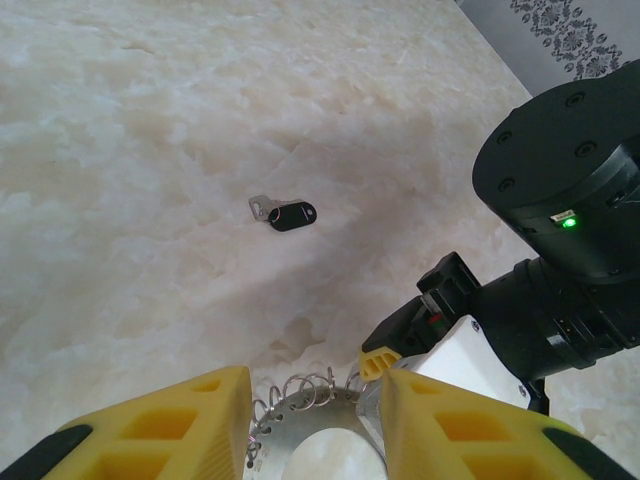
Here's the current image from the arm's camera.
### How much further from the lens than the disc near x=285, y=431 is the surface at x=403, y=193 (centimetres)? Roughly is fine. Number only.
16

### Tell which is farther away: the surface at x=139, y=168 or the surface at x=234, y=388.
surface at x=139, y=168

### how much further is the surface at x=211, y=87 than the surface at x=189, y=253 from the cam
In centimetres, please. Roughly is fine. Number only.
9

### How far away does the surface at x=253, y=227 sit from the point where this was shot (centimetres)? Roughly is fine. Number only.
33

